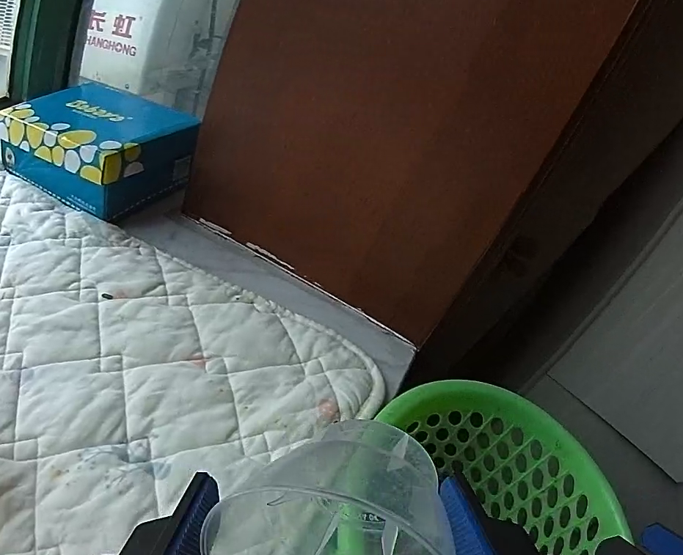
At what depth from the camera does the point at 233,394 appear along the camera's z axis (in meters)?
0.314

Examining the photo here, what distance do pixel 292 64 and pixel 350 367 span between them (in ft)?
0.891

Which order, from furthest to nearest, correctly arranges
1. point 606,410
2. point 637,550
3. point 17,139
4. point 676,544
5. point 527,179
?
point 606,410, point 17,139, point 527,179, point 676,544, point 637,550

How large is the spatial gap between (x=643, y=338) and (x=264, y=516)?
2.033 feet

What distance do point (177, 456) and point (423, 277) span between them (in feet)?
0.850

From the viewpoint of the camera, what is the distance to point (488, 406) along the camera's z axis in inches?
13.30

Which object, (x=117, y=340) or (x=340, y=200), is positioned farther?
(x=340, y=200)

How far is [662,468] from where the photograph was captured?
593 mm

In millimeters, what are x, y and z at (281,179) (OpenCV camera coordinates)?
(-56, -94, 421)

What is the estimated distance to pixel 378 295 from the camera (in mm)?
434

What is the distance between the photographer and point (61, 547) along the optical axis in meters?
0.182

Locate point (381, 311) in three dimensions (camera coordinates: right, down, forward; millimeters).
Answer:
(39, 33, 442)

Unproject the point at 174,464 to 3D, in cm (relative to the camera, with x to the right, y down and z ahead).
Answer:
(-10.6, 11.4, 25.2)

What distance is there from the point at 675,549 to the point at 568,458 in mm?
149

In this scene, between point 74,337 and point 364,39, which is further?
point 364,39

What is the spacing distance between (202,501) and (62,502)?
185mm

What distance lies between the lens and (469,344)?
78.6 centimetres

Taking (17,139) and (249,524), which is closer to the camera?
(249,524)

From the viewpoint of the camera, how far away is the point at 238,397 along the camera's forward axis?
1.027ft

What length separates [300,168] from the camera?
410 millimetres

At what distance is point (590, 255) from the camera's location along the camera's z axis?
63.5 centimetres

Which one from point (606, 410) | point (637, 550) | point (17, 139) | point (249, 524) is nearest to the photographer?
point (249, 524)

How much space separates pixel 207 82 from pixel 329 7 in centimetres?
76.6
